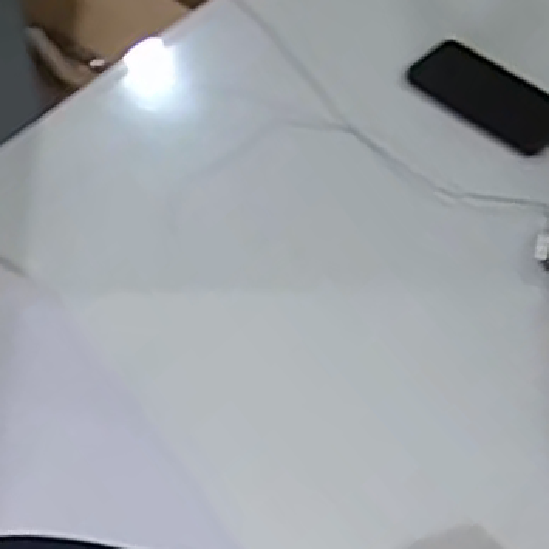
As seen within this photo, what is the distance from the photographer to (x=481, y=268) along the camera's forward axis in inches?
33.51

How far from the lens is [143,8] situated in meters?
1.38

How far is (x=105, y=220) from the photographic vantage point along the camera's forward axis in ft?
2.98

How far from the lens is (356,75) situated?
989 millimetres

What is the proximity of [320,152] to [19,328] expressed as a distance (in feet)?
1.10

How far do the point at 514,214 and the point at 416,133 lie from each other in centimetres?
12.8

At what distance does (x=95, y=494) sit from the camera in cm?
76.0

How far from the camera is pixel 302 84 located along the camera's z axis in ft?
3.16

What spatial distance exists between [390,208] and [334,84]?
0.15 metres

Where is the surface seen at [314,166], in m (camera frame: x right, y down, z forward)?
(0.037, -0.102, 0.923)

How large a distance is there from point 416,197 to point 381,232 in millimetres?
58

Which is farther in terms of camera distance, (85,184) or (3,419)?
(85,184)

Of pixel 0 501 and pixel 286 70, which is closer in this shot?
pixel 0 501

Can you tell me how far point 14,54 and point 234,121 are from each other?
0.21 metres

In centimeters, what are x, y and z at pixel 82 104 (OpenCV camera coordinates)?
(-19.0, -16.8, 95.0)

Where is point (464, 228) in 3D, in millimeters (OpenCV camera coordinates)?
(170, -41, 886)

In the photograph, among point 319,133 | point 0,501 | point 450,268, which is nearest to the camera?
point 0,501

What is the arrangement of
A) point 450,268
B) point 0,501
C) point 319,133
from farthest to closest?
point 319,133, point 450,268, point 0,501

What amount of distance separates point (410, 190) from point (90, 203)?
302mm

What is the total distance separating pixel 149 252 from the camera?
2.950 feet

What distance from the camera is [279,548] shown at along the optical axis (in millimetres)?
740

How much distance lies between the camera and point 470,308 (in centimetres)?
82.9

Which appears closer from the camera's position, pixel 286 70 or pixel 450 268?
pixel 450 268
